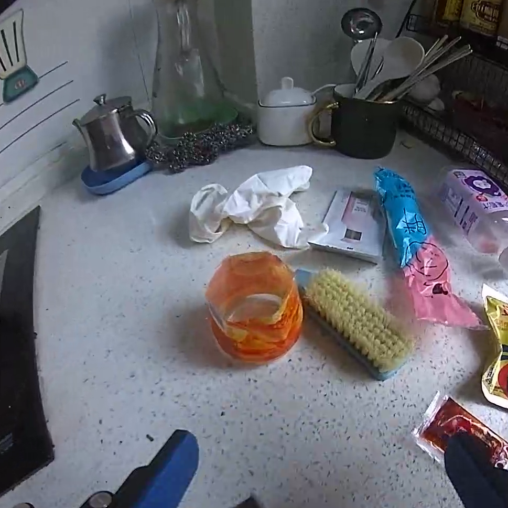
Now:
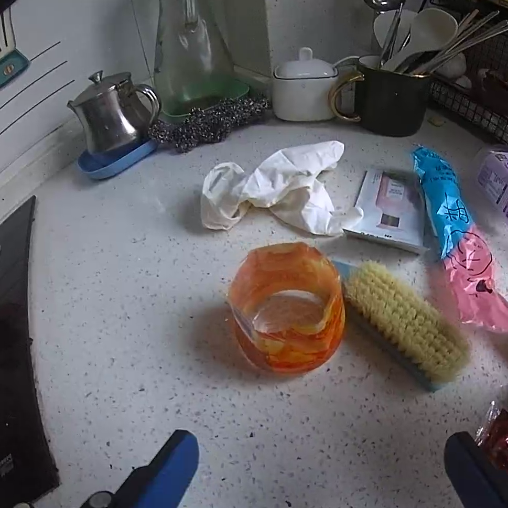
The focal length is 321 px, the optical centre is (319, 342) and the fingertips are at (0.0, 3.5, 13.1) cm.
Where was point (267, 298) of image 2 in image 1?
[242, 300]
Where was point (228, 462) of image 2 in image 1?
[202, 436]
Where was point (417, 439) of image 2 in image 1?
[366, 420]
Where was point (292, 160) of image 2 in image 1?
[266, 182]
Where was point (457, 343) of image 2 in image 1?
[402, 336]
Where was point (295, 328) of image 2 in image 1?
[256, 318]
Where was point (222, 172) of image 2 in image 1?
[207, 192]
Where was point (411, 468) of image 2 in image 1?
[361, 446]
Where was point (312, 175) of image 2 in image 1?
[283, 196]
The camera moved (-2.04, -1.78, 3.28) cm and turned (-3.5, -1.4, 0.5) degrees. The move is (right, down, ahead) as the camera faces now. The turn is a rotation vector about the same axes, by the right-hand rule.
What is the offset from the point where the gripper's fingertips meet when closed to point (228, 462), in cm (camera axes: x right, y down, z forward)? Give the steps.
In image 1: (202, 436)
Lens distortion: significant, but it mostly cancels in the depth
Corrected for the turn = (202, 436) rotated by (3.5, 1.4, -0.5) degrees = (213, 415)
Shift in y = 415 - 462 = -47 px
Pixels from centre = 415 - 342 = 73 px
Depth = (focal length * move down - pixels from centre * move ahead) / shift = (321 * (-1.78) - 73 * 3.28) / (-47) = (-571.38 - 239.44) / (-47) = -810.82 / (-47) = 17.3 cm
Right of the camera: about -5.2 cm
Down from the camera: about 7.0 cm
From the fingertips = (right, down, depth) - fingertips = (-5.2, 7.0, 17.3) - (0.0, 3.5, 13.1) = (-5.2, 3.5, 4.2) cm
Between the fingers? no
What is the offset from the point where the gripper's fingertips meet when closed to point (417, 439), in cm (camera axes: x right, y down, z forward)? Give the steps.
In image 1: (366, 420)
Lens distortion: too large to triangulate
Depth by eye: about 17.5 cm
Right of the camera: about 5.7 cm
Down from the camera: about 5.7 cm
From the fingertips = (right, down, depth) - fingertips = (5.7, 5.7, 17.5) - (0.0, 3.5, 13.1) = (5.7, 2.2, 4.4) cm
Between the fingers? no
